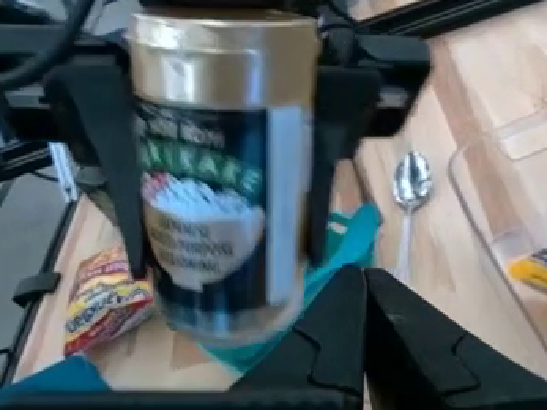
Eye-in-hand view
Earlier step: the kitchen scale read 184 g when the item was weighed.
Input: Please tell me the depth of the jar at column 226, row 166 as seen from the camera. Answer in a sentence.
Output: From where the picture was taken, the jar at column 226, row 166 is about 16.0 cm away.
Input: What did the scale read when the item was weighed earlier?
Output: The scale read 184 g.
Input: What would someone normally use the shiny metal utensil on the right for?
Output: Eating or stirring food
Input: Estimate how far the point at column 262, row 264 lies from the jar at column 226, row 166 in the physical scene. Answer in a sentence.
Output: The vector from the jar at column 226, row 166 to the point at column 262, row 264 has a length of 3.7 cm.
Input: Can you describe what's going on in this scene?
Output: A black robotic gripper is holding a jar with a gold top and a dark label above a wooden surface. Around it are a metal spoon, some teal cloth, a red and yellow snack-style packet and a clear plastic container with something yellow in it.
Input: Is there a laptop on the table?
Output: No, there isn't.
